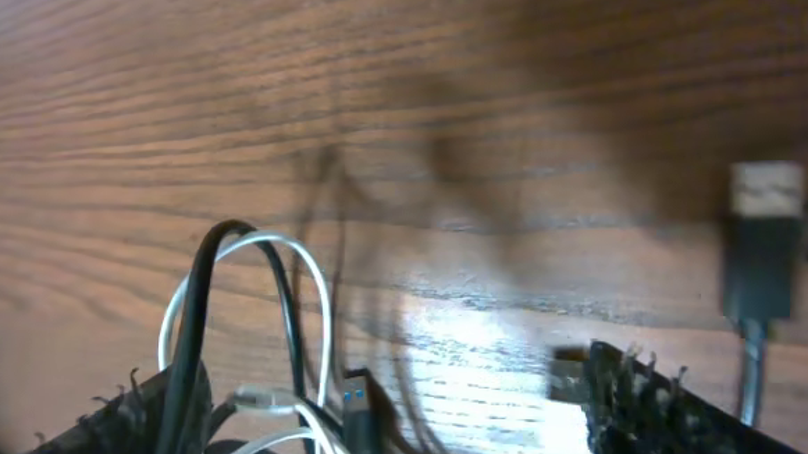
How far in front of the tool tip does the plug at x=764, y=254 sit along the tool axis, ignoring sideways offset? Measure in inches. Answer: 1.3
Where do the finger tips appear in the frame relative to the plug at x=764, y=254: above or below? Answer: below
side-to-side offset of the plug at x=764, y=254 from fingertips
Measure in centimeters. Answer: right: 9.9
